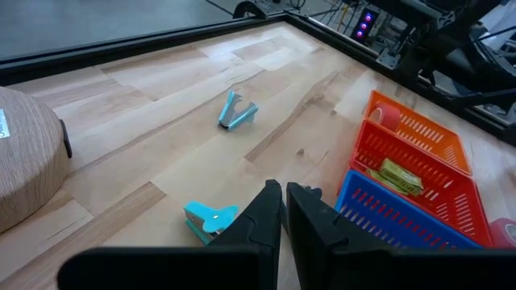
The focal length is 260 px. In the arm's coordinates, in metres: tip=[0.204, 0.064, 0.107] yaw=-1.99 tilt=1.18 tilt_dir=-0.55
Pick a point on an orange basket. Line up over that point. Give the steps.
Orange basket: pixel (420, 131)
Spot straight below the gripper: below the image
Offset right in the image ≈ 0.318 m
Offset up in the image ≈ 0.284 m
Image right, in the arm's axes = (cos(yaw), sin(yaw)) = (cos(-1.99), sin(-1.99)) = (-0.407, -0.913)
Image up, in the arm's axes = (-sin(yaw), cos(yaw)) = (0.913, -0.407)
Move = offset right × image right + offset up × image up = 0.318 × (-0.407, -0.913) + 0.284 × (0.913, -0.407) = (0.130, -0.406) m
New position = tip + move = (0.204, 0.064) + (0.130, -0.406) = (0.334, -0.342) m
Length of the move = √(0.130² + (-0.406)²) = 0.426 m
Lined up already (within 0.02 m)? 0.426 ≥ 0.02, so no
